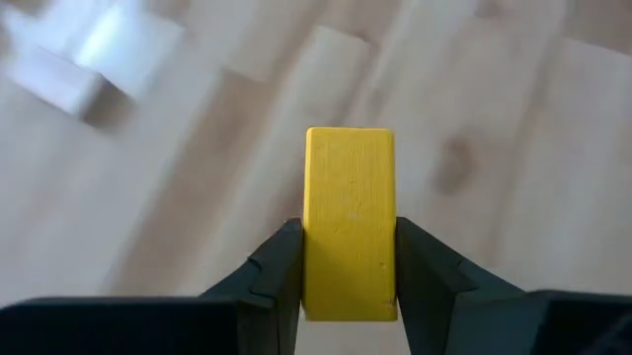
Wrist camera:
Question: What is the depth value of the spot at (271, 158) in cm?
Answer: 18.6 cm

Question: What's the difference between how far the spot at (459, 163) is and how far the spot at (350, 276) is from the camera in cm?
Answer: 8.1 cm

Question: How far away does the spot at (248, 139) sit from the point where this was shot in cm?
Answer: 19.1 cm

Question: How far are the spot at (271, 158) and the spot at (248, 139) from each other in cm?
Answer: 1.9 cm

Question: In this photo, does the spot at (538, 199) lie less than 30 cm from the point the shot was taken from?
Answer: Yes

